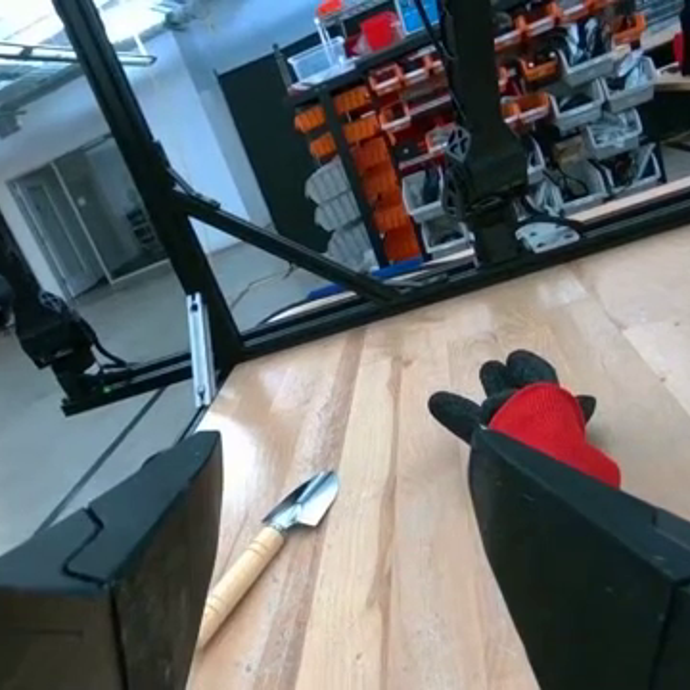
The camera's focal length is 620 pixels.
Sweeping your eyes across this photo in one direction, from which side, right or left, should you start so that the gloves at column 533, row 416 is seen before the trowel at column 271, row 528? right
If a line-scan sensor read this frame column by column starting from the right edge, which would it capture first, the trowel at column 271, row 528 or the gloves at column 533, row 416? the gloves
